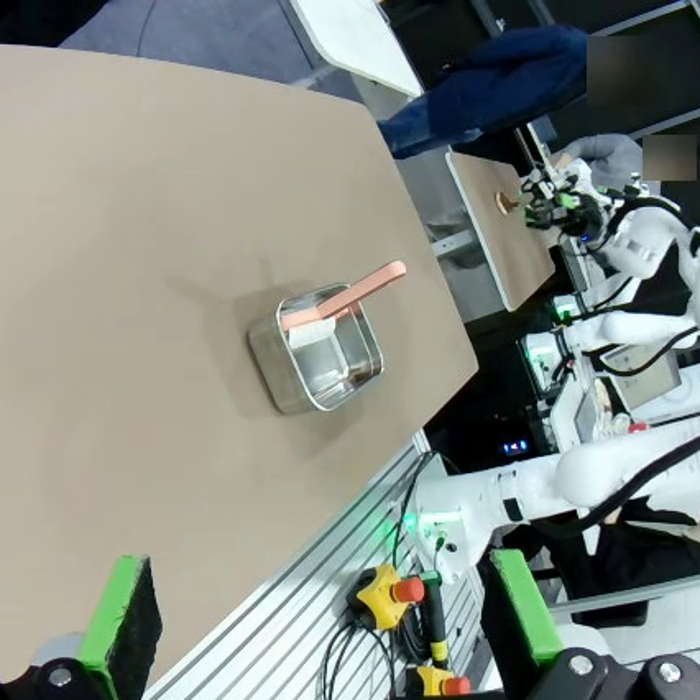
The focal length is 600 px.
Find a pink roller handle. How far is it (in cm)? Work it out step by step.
Location: (385, 275)
Opposite edges: (282, 328), (404, 269)
Apparent size = sqrt((404 - 282)**2 + (328 - 269)**2) = 136 px
Real size ~ 14.3 cm
Distance from the camera = focal length * real size / apparent size = 600 * 14.3 / 136 = 63.1 cm
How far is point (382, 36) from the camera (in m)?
1.420
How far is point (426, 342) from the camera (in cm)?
101.3
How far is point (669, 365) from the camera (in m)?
2.691
